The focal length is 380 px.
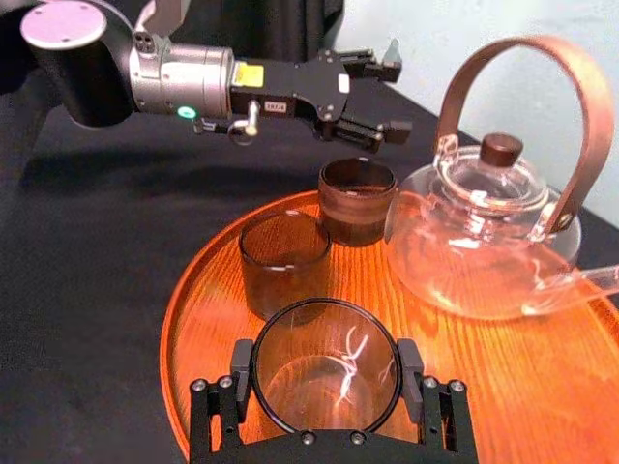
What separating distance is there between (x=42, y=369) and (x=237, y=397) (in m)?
0.18

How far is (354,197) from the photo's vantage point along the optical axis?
1.041 feet

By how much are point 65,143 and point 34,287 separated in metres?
0.29

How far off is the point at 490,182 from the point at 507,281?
6.9 cm

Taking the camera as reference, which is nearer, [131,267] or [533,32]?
[131,267]

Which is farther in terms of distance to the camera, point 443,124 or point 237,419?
point 443,124

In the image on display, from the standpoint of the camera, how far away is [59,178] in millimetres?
451

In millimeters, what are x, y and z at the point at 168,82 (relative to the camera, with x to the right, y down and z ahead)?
(-111, -121, 295)

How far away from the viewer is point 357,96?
0.71 m

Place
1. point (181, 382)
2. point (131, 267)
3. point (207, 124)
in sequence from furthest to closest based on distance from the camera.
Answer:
point (207, 124) > point (131, 267) > point (181, 382)

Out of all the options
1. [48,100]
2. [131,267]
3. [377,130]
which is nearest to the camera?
[377,130]

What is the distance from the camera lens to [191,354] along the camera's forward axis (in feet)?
0.85

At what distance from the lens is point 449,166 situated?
28.3 centimetres

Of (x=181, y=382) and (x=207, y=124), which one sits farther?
(x=207, y=124)

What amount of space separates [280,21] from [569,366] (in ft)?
3.03

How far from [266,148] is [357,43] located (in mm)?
478

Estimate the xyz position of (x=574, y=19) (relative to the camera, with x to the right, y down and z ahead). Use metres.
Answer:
(0.279, -0.232, 0.402)

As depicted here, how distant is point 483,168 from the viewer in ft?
0.89

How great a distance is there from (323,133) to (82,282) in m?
0.24

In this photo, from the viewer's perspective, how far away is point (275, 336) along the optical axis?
187mm

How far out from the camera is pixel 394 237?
299 mm

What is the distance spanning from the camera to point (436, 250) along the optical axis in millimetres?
269

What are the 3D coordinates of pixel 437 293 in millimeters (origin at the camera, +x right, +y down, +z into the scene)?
(92, 41, 278)
